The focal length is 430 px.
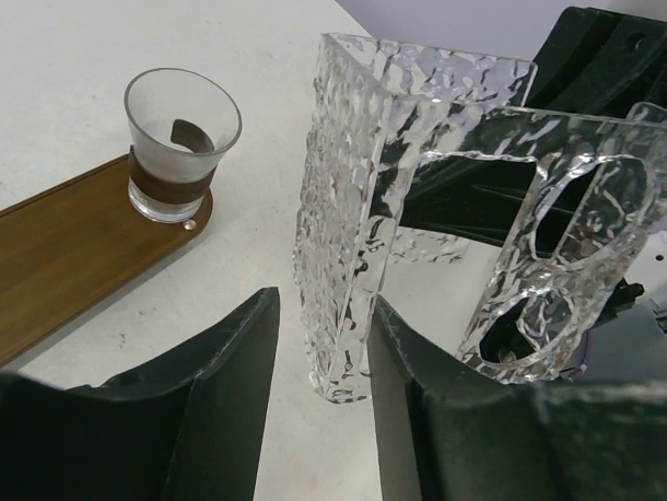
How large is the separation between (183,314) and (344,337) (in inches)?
11.18

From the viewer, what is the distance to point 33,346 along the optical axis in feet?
0.998

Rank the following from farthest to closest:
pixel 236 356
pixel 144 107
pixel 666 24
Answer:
pixel 144 107 > pixel 666 24 > pixel 236 356

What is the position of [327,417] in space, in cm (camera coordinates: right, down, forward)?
(-0.5, 15.4, 39.5)

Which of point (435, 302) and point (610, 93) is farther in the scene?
point (435, 302)

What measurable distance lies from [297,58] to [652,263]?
1.686 feet

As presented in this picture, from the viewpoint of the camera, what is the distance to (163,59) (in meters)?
0.509

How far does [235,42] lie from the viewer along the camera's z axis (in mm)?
582

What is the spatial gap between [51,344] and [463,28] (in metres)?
0.705

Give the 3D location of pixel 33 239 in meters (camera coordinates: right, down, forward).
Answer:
(-0.232, -0.009, 0.329)

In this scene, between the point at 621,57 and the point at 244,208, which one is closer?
the point at 621,57

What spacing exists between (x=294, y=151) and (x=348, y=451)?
13.50 inches

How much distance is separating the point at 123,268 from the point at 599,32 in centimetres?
34.7

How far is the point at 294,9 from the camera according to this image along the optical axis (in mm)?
683

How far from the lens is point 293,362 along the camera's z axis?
0.405 metres

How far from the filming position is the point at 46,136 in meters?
0.400

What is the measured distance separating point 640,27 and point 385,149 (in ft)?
0.434

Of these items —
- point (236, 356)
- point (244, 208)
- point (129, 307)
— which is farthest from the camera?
point (244, 208)

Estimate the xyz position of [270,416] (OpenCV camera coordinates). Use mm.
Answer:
(-55, 144, 373)

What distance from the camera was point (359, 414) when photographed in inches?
16.18

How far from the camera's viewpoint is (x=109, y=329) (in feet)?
1.142

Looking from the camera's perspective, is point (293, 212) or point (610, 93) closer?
point (610, 93)

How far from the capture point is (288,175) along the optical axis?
1.678ft
